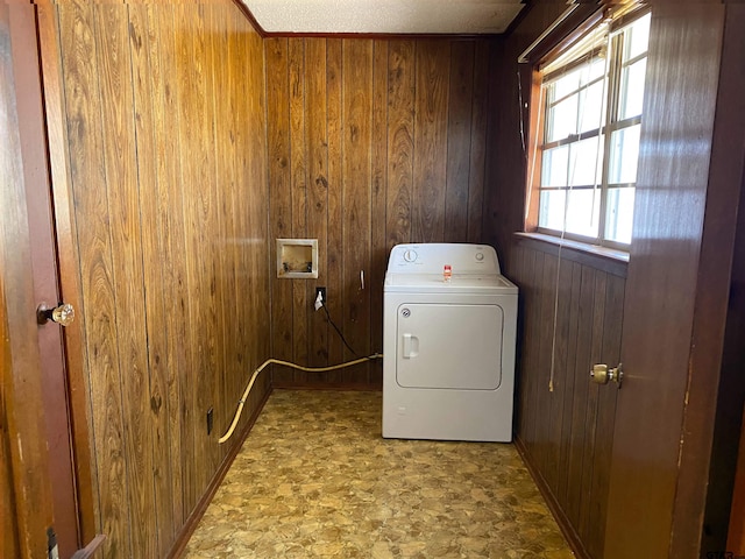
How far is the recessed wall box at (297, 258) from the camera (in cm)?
324.2
